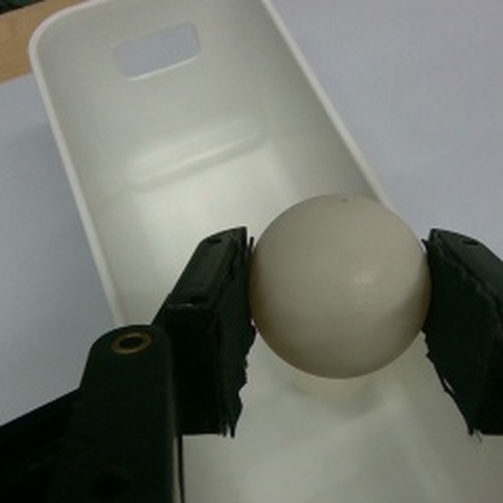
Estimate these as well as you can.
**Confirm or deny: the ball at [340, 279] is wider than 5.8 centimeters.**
No.

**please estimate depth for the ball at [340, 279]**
About 3 inches.

